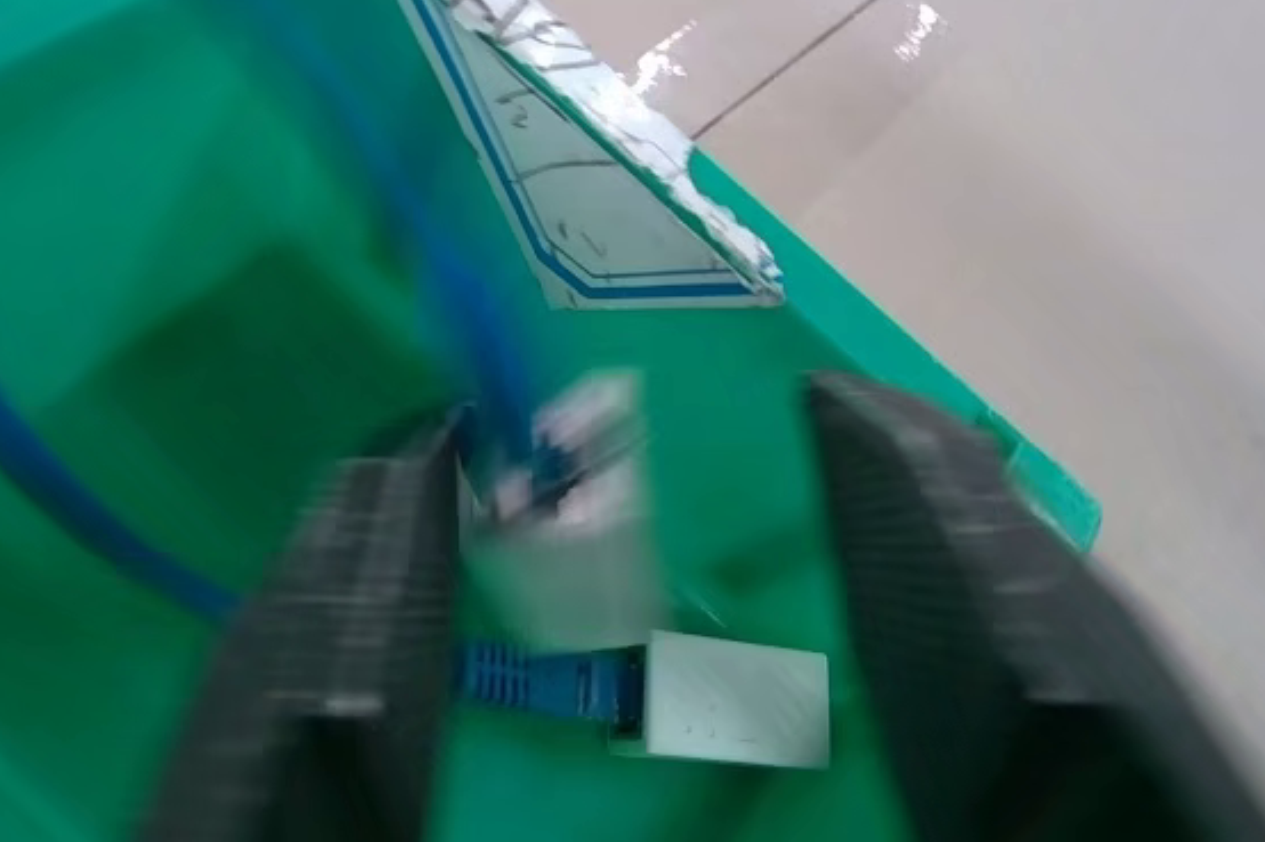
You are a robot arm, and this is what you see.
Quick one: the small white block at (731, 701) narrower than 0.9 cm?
no
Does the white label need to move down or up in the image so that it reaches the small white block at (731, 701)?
down
